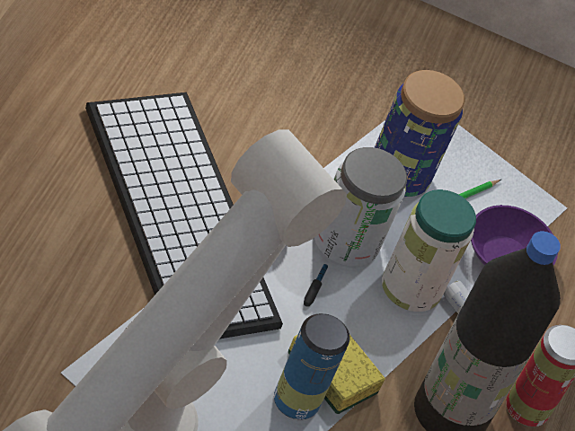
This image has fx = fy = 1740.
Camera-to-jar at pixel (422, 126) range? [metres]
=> 2.05 m
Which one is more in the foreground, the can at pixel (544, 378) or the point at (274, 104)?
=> The can at pixel (544, 378)
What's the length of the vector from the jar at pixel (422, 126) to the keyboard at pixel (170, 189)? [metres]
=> 0.31 m
